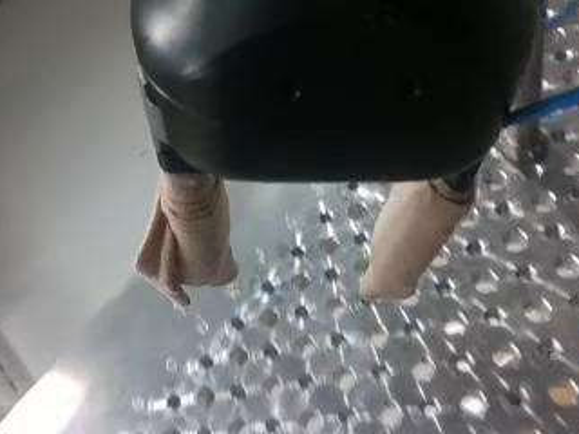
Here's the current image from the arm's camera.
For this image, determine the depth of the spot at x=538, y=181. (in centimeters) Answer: 22.1
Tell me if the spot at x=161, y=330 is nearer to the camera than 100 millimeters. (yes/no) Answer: no
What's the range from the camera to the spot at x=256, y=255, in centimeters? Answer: 24.4
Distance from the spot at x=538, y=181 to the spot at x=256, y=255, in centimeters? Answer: 11.9
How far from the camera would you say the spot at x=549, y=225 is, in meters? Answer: 0.210
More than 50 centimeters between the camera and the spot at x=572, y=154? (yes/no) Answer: no
